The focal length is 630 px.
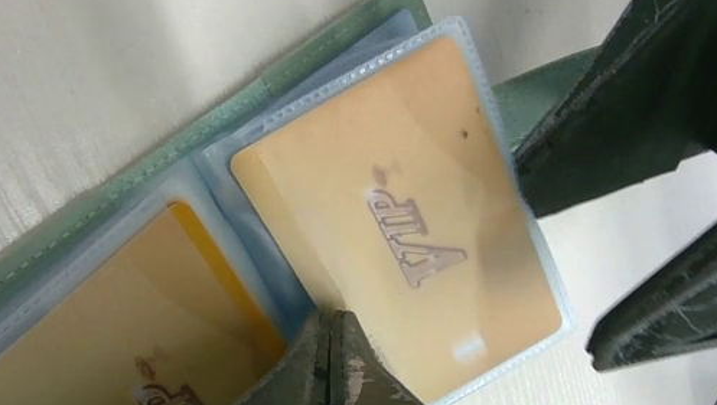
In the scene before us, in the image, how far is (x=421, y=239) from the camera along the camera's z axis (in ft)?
0.481

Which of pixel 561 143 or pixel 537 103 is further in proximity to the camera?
pixel 537 103

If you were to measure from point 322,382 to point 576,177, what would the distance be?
0.092m

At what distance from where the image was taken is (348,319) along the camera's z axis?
13.4cm

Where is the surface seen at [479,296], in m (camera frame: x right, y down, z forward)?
(0.030, 0.024, 0.155)

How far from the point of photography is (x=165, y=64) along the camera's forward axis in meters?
0.130

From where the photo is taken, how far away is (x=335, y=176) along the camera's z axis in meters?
0.137

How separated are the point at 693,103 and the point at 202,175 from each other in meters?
0.124

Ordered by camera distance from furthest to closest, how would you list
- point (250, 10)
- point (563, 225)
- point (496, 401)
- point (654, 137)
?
1. point (563, 225)
2. point (496, 401)
3. point (654, 137)
4. point (250, 10)

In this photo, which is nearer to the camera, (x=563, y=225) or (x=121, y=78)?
(x=121, y=78)

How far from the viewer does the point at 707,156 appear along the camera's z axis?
0.320 meters

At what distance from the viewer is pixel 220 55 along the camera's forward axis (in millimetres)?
138

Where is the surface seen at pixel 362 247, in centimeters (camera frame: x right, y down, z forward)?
(0.1, 1.0, 14.2)

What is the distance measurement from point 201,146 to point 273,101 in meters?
0.022

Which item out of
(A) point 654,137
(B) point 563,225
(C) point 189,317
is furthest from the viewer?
(B) point 563,225

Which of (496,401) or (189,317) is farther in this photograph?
(496,401)

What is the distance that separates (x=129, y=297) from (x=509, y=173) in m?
0.091

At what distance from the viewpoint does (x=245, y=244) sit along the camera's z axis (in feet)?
0.447

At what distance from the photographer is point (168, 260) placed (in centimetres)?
12.1

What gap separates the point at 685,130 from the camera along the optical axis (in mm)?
169

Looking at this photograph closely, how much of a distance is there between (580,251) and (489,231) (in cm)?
10.2

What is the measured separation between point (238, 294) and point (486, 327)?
65mm

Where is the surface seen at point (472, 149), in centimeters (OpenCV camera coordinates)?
(2.6, -1.2, 14.7)
